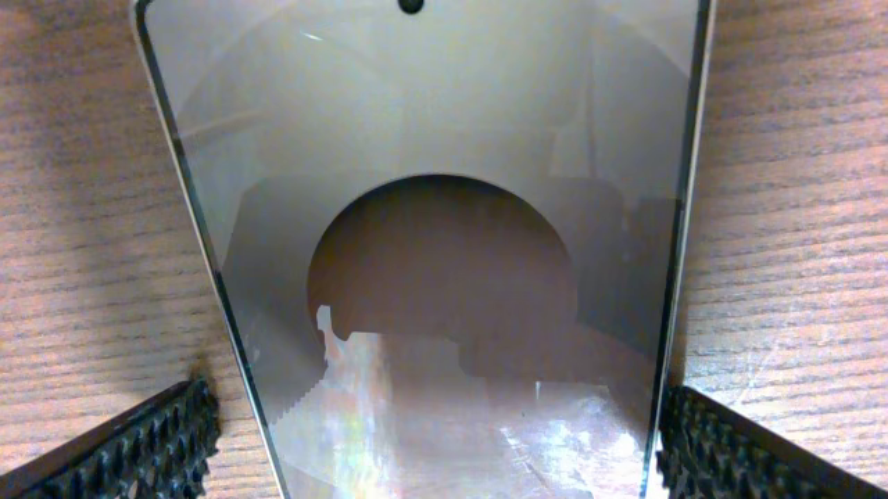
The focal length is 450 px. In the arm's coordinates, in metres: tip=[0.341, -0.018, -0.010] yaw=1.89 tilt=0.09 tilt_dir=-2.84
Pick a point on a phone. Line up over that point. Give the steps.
Phone: pixel (433, 147)
Where the gripper would land: (443, 409)
Error right in the image: about -0.002 m
Error up in the image: about 0.054 m
Image right, in the arm's axes = (cos(yaw), sin(yaw)) = (cos(1.89), sin(1.89)) = (-0.314, 0.949)
Image up, in the arm's axes = (-sin(yaw), cos(yaw)) = (-0.949, -0.314)
Move = error right * image right + error up * image up = -0.002 * (-0.314, 0.949) + 0.054 * (-0.949, -0.314) = (-0.051, -0.019) m
Target = tip + move = (0.341, -0.018) + (-0.051, -0.019) = (0.290, -0.037) m
Distance to move = sqrt((-0.051)^2 + (-0.019)^2) = 0.054 m
Already lined up (within 0.02 m)? 0.054 >= 0.02, so no
